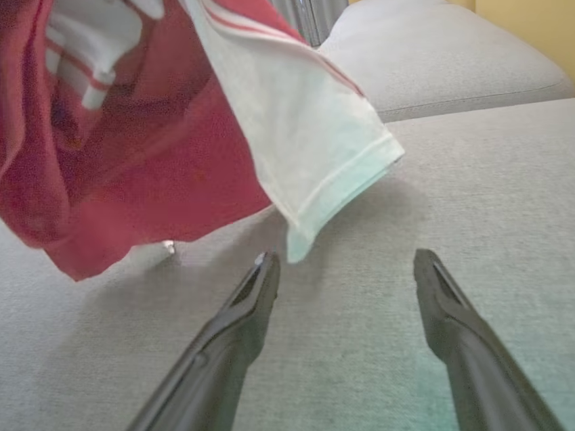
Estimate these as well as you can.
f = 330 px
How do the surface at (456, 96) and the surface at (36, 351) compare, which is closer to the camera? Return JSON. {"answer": "surface at (36, 351)"}
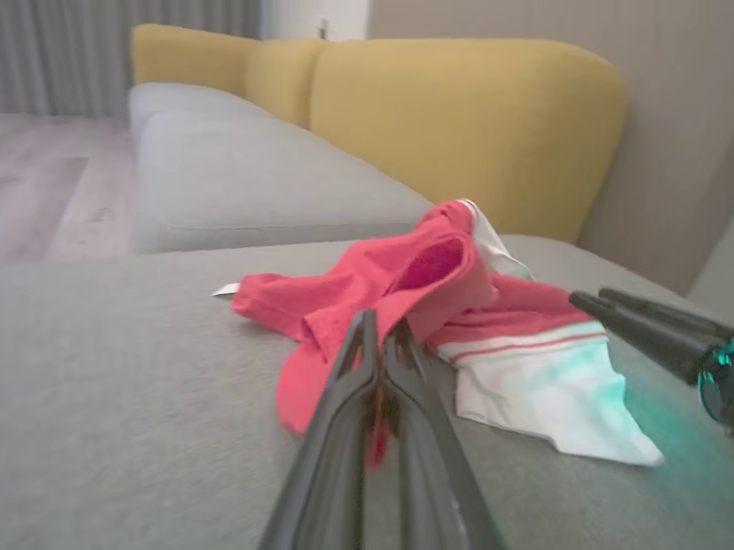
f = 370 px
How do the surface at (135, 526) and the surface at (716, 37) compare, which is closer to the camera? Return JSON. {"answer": "surface at (135, 526)"}
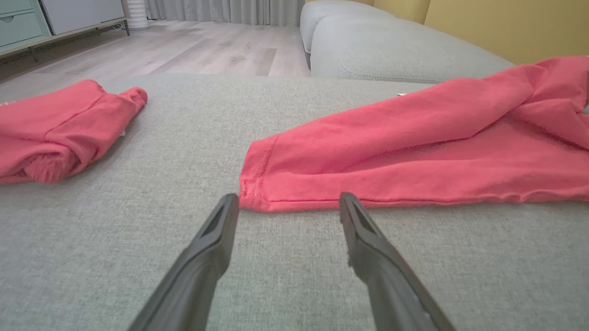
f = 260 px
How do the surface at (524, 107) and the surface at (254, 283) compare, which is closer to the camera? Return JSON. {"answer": "surface at (254, 283)"}
